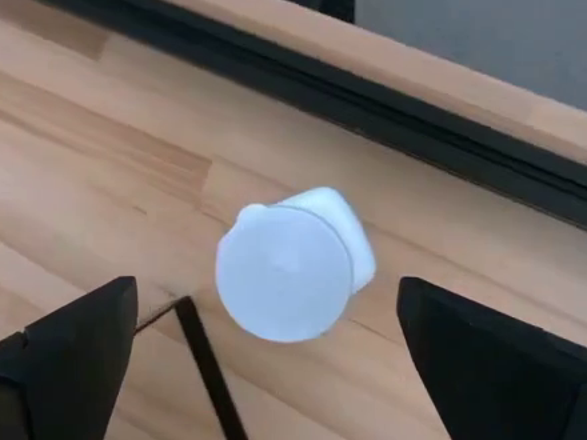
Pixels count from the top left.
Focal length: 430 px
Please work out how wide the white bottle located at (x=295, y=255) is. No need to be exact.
It's about 5 cm across.
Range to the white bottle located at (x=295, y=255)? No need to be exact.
12 cm, roughly.
